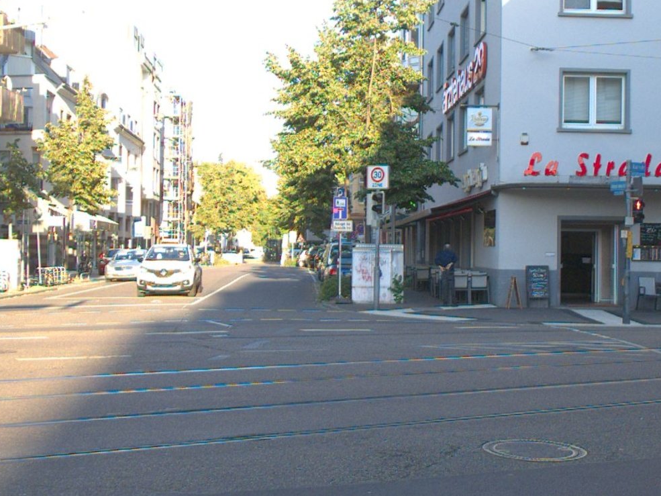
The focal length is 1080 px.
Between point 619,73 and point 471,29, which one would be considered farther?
point 471,29

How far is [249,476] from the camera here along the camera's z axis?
703 cm

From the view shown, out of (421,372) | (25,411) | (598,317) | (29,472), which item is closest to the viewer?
(29,472)

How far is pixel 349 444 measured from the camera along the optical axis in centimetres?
828

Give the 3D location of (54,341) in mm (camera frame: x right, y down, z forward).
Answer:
(-4398, 1429, 17467)

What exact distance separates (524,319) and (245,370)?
1388 centimetres

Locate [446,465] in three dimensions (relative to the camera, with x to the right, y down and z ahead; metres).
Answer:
(0.81, 1.45, 7.54)

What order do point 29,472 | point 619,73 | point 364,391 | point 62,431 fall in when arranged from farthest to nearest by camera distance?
point 619,73 → point 364,391 → point 62,431 → point 29,472

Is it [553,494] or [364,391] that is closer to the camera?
[553,494]

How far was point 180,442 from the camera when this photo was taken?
829 cm

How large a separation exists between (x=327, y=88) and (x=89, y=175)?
18347mm

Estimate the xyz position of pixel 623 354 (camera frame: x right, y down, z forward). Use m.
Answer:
(4.33, 1.50, 15.89)

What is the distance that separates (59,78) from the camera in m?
65.8

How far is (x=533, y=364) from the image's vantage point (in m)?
14.4

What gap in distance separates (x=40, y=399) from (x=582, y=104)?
23.0 meters

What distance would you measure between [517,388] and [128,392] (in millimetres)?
4164

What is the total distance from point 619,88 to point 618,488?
999 inches

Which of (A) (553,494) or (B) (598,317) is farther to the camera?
(B) (598,317)

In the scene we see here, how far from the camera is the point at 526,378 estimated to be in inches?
494

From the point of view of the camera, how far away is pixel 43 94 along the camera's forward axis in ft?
200

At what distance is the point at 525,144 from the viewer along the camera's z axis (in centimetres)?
3004

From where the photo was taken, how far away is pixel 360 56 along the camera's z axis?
109 ft

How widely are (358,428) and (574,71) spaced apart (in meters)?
22.8
